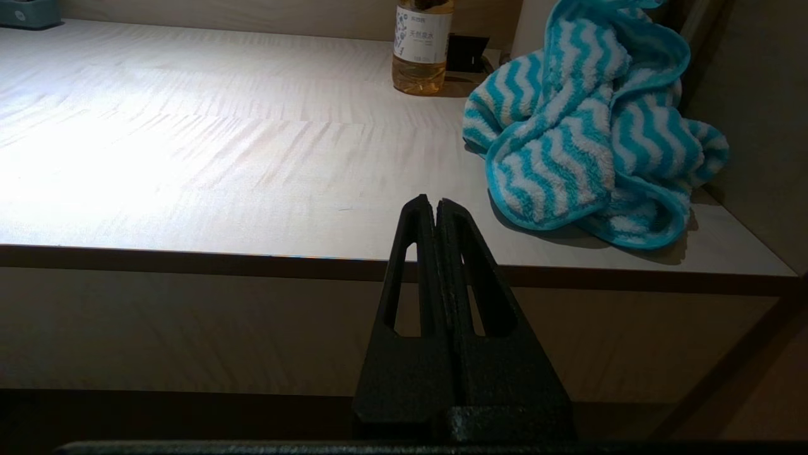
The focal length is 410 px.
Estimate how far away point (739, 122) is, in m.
0.338
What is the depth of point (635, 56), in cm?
33.4
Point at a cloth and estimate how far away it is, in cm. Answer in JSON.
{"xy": [598, 158], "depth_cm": 27.7}
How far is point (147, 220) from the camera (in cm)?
28.2
